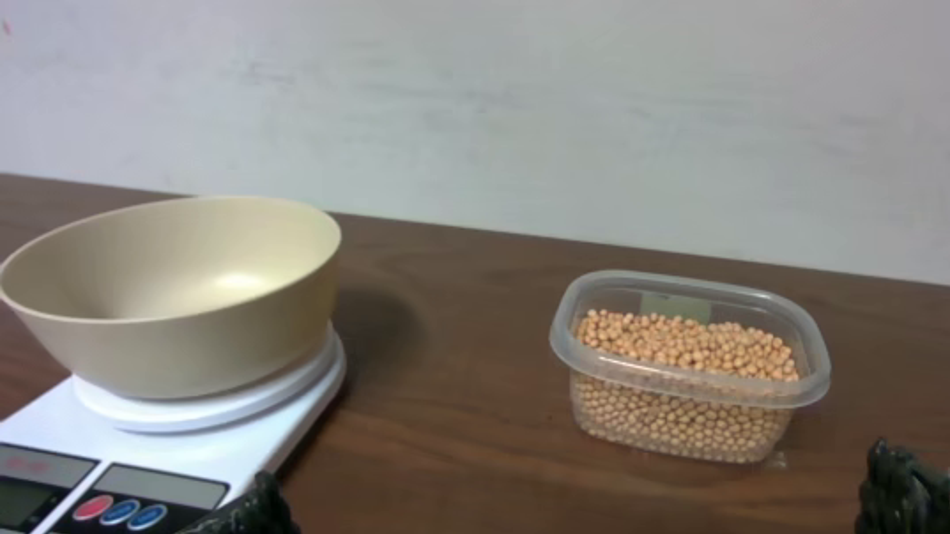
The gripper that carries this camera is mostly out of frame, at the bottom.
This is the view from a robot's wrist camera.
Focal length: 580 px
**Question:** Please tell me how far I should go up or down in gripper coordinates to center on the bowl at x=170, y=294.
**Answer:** The TCP, moving up or down in the tool frame to center on the bowl at x=170, y=294, needs to go 7.3 cm down.

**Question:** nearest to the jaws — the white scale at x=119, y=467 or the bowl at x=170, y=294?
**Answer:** Considering the white scale and the bowl at x=170, y=294, the one nearest the gripper tips turns out to be the white scale.

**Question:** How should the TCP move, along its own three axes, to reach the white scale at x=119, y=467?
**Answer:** In the end effector's own frame, reaching the white scale at x=119, y=467 takes a move of 22.5 cm left, 11.9 cm down and 15.6 cm forward.

